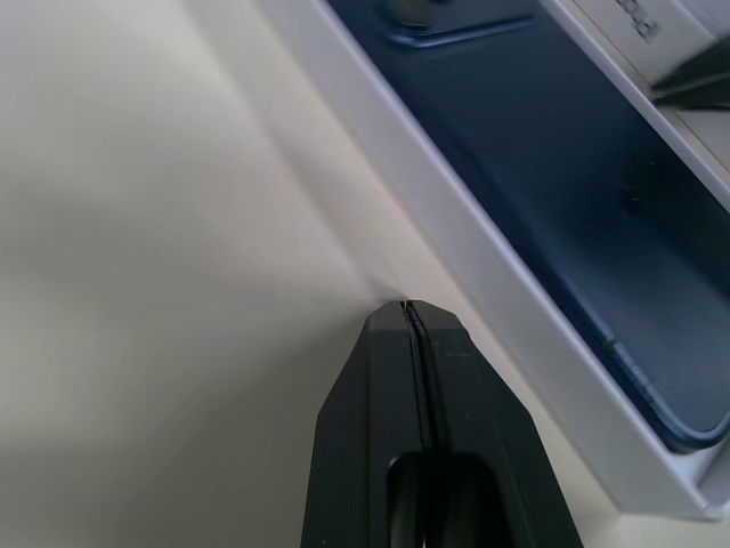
Prompt: From where this photo was taken, how far away is the spot at pixel (x=269, y=336)? I need it in inches. Tell me briefly.
Response: 3.6 inches from the camera.

Prompt: What's the distance from my viewpoint to the spot at pixel (x=460, y=344)? I need it in inches. Tell me briefly.
Response: 2.9 inches, roughly.

Prompt: Along the viewing direction, how far away is the spot at pixel (x=614, y=494)? I need it in inches. Tell me briefly.
Response: I'd say 3.8 inches.

Prompt: How far is it from the spot at pixel (x=694, y=409) over to the spot at pixel (x=269, y=336)? I need it in inches. Tell me briefly.
Response: I get 3.4 inches.

Prompt: Is the spot at pixel (x=454, y=287) less than 6 inches out from the lens? Answer yes or no.
Response: yes

Prompt: In three-dimensional space, how far apart are the spot at pixel (x=558, y=445) and the spot at pixel (x=454, y=287)? I need it in inches. Tell me briefly.
Response: approx 1.6 inches

